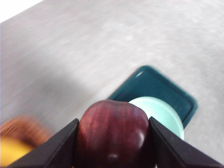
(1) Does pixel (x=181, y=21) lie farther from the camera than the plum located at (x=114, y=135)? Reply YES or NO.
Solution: YES
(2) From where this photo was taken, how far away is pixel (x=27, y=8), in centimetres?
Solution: 46.5 centimetres from the camera.
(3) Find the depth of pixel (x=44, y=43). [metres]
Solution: Somewhere near 0.415 metres.
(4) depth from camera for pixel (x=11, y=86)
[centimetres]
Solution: 35.6 centimetres.
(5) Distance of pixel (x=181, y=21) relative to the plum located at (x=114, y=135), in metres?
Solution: Around 0.508 metres, point to point.
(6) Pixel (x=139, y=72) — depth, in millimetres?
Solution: Around 398 millimetres.
